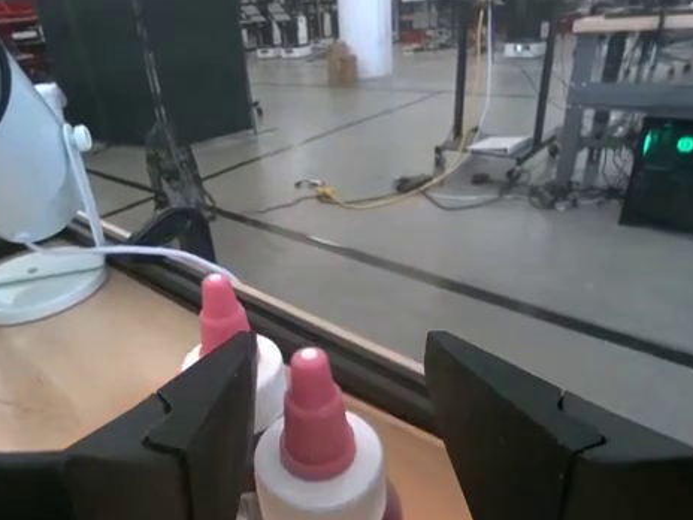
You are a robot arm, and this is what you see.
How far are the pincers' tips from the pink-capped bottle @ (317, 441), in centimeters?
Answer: About 2.4 cm
